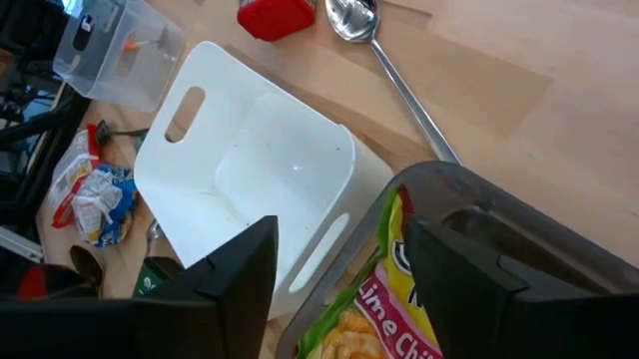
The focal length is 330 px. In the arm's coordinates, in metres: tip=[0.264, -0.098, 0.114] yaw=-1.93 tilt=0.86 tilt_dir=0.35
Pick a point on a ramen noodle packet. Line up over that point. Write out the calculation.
Ramen noodle packet: at (373, 324)
Spot straight below the gripper: (397, 239)
Offset right in the picture ≈ -0.013 m
Offset up in the picture ≈ -0.036 m
Picture right, in the arm's axes = (cos(yaw), sin(yaw)) = (cos(-1.93), sin(-1.93)) = (-0.352, -0.936)
Picture up, in the arm's axes = (-sin(yaw), cos(yaw)) = (0.936, -0.352)
Move = offset right × picture right + offset up × picture up = -0.013 × (-0.352, -0.936) + (-0.036) × (0.936, -0.352) = (-0.029, 0.025) m
New position = tip + move = (0.264, -0.098) + (-0.029, 0.025) = (0.235, -0.073) m
Distance to move = √((-0.029)² + 0.025²) = 0.038 m
Lined up to begin with (within 0.02 m)? 0.038 ≥ 0.02, so no
